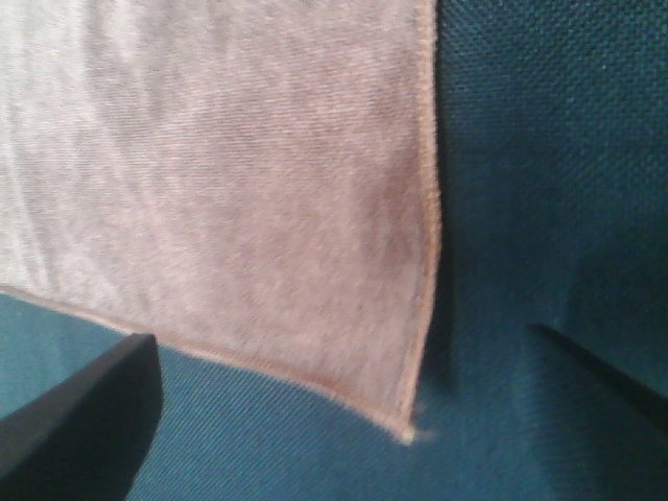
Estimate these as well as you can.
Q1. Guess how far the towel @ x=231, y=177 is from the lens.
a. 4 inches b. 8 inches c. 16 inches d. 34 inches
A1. b.

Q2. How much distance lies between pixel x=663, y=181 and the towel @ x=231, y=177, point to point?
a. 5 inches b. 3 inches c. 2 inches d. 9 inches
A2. a.

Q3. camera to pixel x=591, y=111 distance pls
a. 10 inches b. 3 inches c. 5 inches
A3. c.

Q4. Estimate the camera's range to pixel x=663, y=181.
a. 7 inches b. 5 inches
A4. b.

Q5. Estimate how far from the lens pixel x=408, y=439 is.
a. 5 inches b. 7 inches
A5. b.

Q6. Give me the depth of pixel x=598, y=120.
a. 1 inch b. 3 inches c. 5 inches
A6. c.

